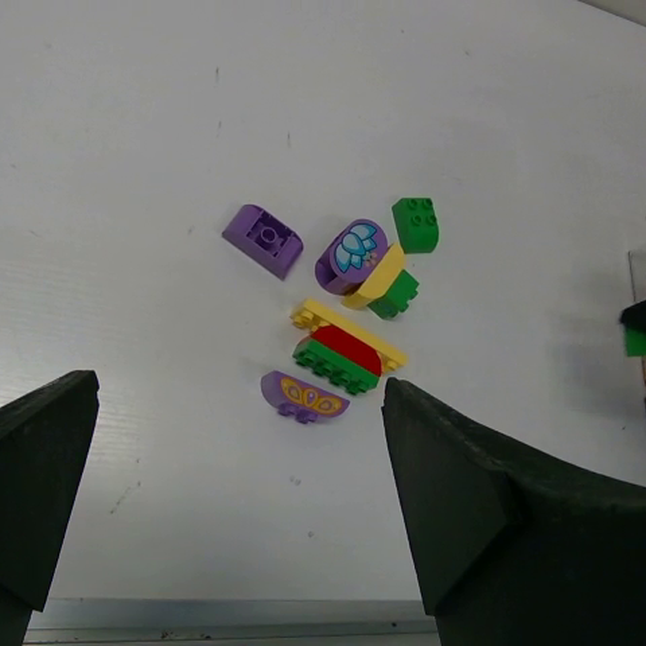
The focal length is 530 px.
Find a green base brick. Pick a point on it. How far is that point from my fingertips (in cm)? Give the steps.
Where the fingertips would meet: at (236, 387), depth ≈ 14.9 cm
Green base brick: at (314, 355), depth ≈ 39.9 cm
Ahead = object depth − fingertip depth = 39.9 − 14.9 = 25.0 cm
Right of the fingertips ≈ 4.8 cm
Down from the fingertips ≈ 0.4 cm
Total distance = √(ahead² + right² + down²) = √(25.0² + 4.8² + 0.4²) = 25.5 cm
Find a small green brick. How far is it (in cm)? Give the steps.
Position in the image: (415, 218)
Edges: (410, 198), (422, 252)
Apparent size = √((422 − 410)² + (252 − 198)²) = 55 px
Real size ≈ 5.0 cm
Depth = focal length × real size / apparent size = 530 × 5.0 / 55 = 48.2 cm
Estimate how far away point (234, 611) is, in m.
0.365
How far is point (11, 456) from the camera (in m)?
0.100
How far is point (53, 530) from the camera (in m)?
0.120
